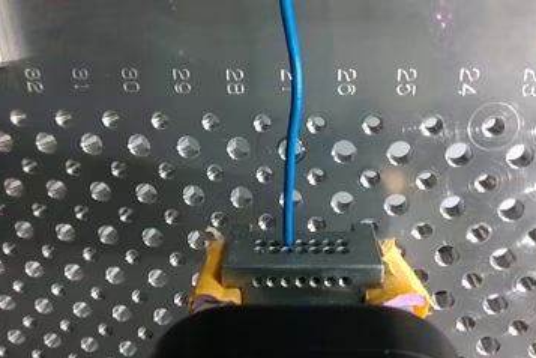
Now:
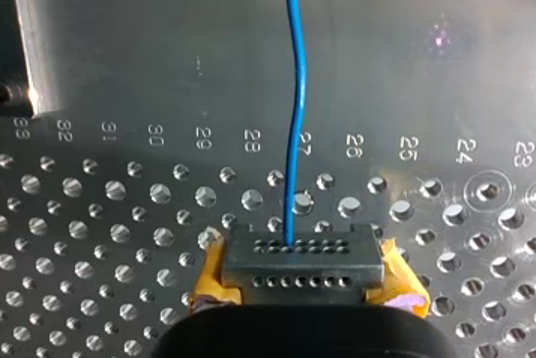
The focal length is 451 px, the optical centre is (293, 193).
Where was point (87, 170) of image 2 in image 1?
[61, 123]
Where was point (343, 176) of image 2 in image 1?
[335, 118]
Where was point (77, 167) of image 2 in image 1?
[50, 121]
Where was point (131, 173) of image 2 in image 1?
[107, 124]
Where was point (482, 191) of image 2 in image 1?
[488, 127]
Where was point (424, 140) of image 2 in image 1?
[422, 72]
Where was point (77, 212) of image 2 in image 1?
[53, 171]
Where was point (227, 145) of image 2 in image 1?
[208, 88]
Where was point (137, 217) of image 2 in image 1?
[117, 173]
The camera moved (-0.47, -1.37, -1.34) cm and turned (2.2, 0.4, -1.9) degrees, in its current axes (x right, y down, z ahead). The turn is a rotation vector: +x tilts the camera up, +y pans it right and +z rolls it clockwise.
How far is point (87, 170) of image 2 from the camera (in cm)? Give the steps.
In image 1: (61, 123)
Lens distortion: small
With the camera's turn undone = (61, 123) rotated by (-2.2, -0.4, 1.9) degrees = (60, 133)
Disparity in y = 133 − 170 = -37 px
Pixels from centre = 133 − 193 = -60 px
Depth = (focal length × move down − pixels from centre × move ahead) / disparity = (451 × (-1.37) − (-60) × (-1.34)) / (-37) = (-617.87 − 80.4) / (-37) = -698.27 / (-37) = 18.9 cm
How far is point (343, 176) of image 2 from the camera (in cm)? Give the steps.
In image 1: (335, 118)
Lens distortion: small
With the camera's turn undone = (335, 118) rotated by (-2.2, -0.4, 1.9) degrees = (334, 137)
Disparity in y = 137 − 176 = -39 px
Pixels from centre = 137 − 193 = -56 px
Depth = (focal length × move down − pixels from centre × move ahead) / disparity = (451 × (-1.37) − (-56) × (-1.34)) / (-39) = (-617.87 − 75.04) / (-39) = -692.91 / (-39) = 17.8 cm
